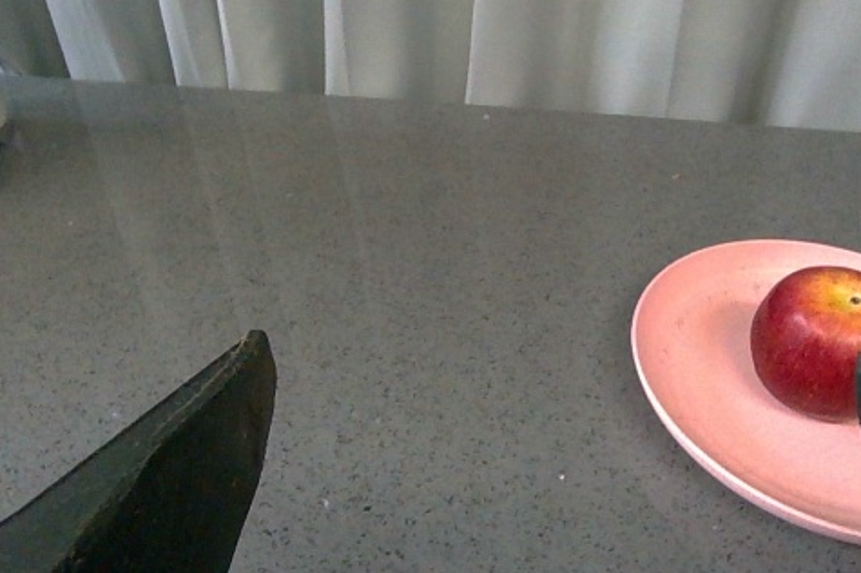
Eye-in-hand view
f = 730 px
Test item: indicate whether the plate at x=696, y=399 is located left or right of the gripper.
right

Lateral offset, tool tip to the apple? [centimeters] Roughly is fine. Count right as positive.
16

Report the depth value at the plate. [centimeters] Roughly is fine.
41

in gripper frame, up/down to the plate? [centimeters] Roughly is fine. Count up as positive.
-23

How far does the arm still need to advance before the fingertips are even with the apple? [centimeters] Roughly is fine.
21

